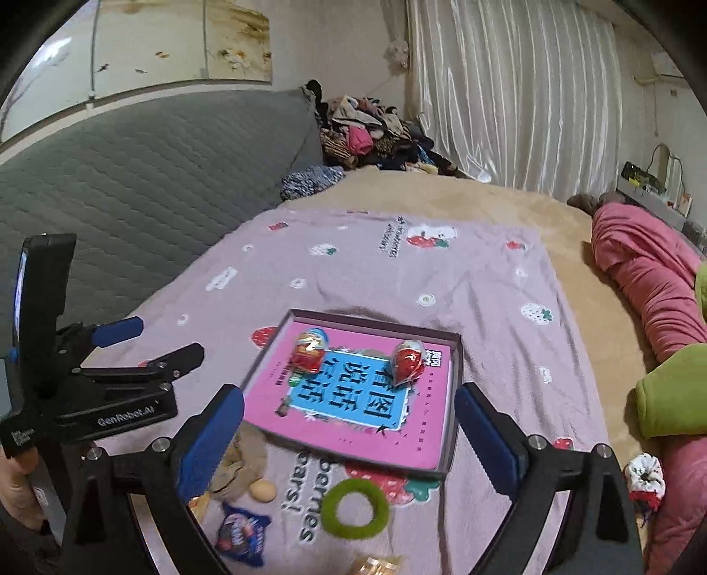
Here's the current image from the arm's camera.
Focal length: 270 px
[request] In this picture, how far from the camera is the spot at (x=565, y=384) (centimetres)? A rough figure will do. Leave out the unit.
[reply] 33
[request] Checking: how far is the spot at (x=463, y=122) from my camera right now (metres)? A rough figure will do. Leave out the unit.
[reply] 1.76
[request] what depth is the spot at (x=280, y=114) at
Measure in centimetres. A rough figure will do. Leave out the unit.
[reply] 112
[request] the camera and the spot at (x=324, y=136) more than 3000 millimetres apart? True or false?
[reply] false
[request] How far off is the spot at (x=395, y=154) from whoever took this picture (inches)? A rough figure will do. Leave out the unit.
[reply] 63
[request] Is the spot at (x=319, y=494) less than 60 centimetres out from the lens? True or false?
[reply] true
